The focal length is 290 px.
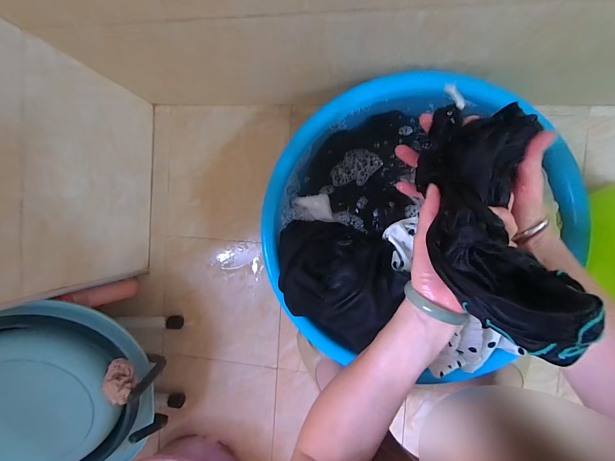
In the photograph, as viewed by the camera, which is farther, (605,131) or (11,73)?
(605,131)

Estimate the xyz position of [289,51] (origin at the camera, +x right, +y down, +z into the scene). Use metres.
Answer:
(-0.028, -0.274, 0.440)

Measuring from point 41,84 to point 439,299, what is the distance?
0.645 m

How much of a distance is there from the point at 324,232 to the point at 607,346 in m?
0.343

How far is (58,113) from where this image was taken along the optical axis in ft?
1.581

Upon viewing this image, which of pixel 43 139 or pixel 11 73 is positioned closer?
pixel 11 73

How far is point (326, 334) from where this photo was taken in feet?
1.574

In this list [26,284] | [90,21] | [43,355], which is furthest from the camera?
[43,355]

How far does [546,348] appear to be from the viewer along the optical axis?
21.8 centimetres

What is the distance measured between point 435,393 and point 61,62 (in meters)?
0.954

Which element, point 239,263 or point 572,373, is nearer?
point 572,373

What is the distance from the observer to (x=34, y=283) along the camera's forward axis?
448mm

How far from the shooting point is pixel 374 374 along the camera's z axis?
0.962ft

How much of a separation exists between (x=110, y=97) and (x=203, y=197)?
0.868 feet

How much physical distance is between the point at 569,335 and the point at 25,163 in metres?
0.685

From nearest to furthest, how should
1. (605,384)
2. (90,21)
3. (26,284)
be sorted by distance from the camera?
(605,384), (90,21), (26,284)

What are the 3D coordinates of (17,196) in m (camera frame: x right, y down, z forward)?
(-0.430, -0.051, 0.426)

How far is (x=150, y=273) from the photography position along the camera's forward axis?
71.7cm

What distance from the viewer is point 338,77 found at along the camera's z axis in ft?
1.663

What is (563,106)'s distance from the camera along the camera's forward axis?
56.2cm

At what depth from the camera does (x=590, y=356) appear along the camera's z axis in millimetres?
286

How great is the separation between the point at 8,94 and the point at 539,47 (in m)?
0.736

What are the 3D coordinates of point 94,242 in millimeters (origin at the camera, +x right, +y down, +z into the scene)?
(-422, 24, 571)
